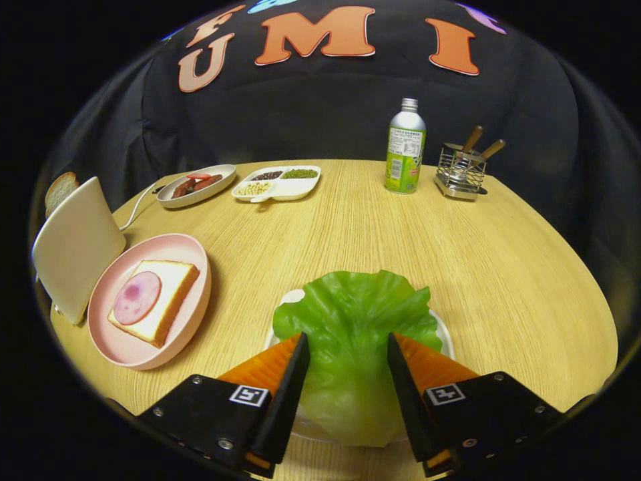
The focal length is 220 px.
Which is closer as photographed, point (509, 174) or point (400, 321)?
point (400, 321)

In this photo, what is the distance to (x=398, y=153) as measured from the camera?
1.086ft

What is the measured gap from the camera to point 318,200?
38.6 cm

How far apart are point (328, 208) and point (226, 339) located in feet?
0.89

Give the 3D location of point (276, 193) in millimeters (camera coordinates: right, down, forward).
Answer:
(-82, -99, 392)

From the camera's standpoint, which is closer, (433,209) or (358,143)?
(433,209)

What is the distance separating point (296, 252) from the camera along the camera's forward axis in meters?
0.26

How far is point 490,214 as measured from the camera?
310mm

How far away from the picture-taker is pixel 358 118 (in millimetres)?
554

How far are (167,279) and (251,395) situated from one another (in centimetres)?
19.8

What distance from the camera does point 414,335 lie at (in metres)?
0.14

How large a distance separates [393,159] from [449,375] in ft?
1.22

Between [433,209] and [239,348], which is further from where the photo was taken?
[433,209]

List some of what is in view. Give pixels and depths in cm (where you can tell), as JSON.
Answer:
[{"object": "toaster", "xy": [76, 246]}, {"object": "leafy greens", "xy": [349, 321], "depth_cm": 14.9}, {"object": "bread", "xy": [166, 300], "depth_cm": 17.1}, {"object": "white tray", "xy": [448, 339], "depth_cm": 13.3}, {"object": "pink plate", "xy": [116, 347]}]

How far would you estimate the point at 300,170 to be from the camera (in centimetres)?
48.8

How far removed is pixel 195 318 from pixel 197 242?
4.50 inches

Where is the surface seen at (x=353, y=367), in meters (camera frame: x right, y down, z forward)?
(0.019, 0.097, 0.123)

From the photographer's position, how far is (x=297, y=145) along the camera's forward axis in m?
0.66
